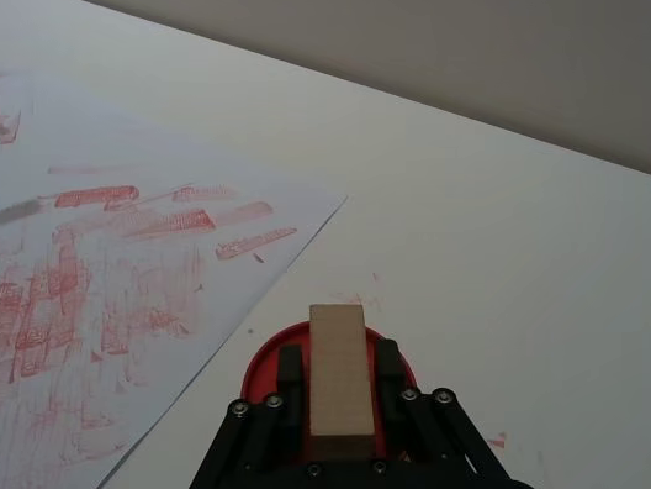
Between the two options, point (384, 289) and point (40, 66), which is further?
point (40, 66)

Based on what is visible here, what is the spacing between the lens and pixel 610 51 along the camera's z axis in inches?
10.68

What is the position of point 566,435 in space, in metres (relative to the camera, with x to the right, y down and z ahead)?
(0.093, 0.074, 0.189)

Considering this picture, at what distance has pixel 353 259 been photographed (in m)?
0.247

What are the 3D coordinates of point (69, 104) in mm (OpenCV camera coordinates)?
(-173, -95, 323)

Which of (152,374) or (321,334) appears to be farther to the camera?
(152,374)

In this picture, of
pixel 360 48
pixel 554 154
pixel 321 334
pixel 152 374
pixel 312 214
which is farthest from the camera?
pixel 360 48

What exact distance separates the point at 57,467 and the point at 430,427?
0.128 m

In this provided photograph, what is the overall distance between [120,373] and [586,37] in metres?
0.297

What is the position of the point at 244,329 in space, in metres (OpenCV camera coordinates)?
(-0.035, 0.037, 0.212)

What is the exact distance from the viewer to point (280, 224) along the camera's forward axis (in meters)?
0.259

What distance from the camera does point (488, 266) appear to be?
9.77 inches

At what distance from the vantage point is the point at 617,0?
0.254m

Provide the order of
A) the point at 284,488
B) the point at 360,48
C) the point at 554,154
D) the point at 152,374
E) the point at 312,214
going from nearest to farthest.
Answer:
1. the point at 284,488
2. the point at 152,374
3. the point at 312,214
4. the point at 554,154
5. the point at 360,48

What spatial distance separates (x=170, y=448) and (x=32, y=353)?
7.2 cm

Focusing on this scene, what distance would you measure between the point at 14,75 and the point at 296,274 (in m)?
0.272

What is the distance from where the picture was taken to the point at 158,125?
0.312 metres

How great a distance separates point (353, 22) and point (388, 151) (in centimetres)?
10.4

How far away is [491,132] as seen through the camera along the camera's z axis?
0.321m

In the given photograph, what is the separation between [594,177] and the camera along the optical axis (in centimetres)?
29.1

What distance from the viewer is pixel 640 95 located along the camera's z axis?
0.278 metres

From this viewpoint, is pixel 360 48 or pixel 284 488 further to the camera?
pixel 360 48

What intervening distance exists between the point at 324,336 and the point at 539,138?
245mm
